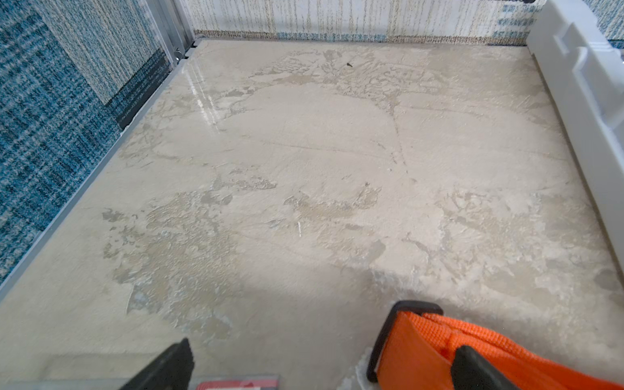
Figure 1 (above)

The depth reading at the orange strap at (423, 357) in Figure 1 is ten centimetres.
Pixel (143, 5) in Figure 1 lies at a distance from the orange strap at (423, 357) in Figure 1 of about forty-six centimetres.
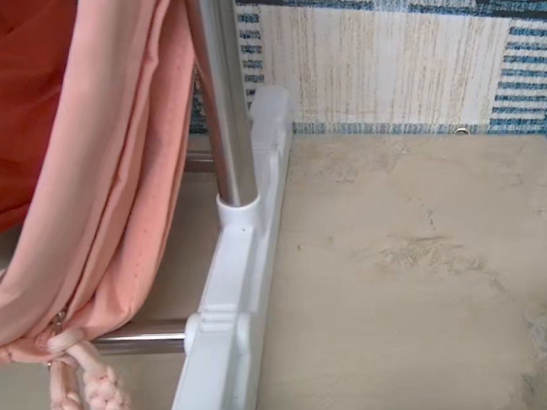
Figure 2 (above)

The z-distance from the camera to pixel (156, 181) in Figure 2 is twenty-four centimetres.
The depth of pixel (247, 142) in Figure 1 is twenty-five centimetres.
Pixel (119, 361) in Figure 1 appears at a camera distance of fifteen centimetres.
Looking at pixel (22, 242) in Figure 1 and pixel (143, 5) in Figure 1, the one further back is pixel (143, 5) in Figure 1.
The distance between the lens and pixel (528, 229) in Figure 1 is eighteen centimetres.
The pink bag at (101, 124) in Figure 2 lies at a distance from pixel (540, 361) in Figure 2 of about twenty-seven centimetres.
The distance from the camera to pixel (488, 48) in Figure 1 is thirty-three centimetres.
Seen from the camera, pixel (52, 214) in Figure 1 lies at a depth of twenty-eight centimetres.
